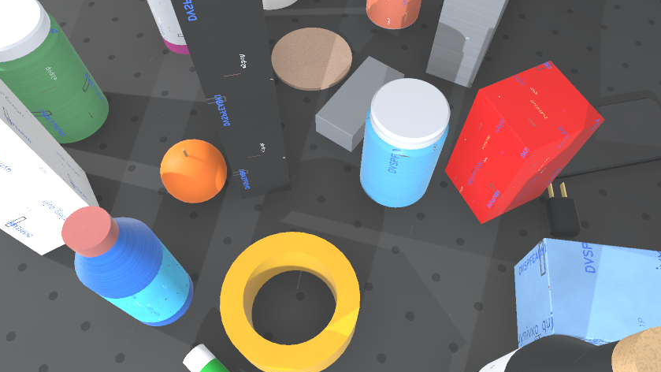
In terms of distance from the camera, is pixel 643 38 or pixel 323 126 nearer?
pixel 323 126

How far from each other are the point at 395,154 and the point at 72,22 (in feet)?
1.516

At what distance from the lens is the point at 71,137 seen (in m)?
0.499

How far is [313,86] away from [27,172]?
29.5 centimetres

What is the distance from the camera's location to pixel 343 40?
1.896 feet

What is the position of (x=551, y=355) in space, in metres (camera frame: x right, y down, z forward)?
(0.119, 0.091, 0.255)

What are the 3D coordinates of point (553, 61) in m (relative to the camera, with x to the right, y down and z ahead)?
(0.265, -0.147, 0.568)

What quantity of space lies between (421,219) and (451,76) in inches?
7.13

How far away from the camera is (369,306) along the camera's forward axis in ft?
1.408

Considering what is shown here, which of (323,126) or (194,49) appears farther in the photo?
(323,126)

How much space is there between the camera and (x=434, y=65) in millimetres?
544

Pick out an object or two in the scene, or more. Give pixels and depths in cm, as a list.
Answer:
- jar (41, 66): 42.1 cm
- block (354, 103): 50.0 cm
- plug (562, 214): 45.2 cm

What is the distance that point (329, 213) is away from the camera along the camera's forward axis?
47.3 centimetres

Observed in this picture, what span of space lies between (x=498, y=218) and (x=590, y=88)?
0.211 meters

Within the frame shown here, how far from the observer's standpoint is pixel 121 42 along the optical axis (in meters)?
0.582

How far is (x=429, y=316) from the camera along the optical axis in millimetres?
425

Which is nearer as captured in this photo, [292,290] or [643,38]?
[292,290]

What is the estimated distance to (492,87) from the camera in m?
0.382
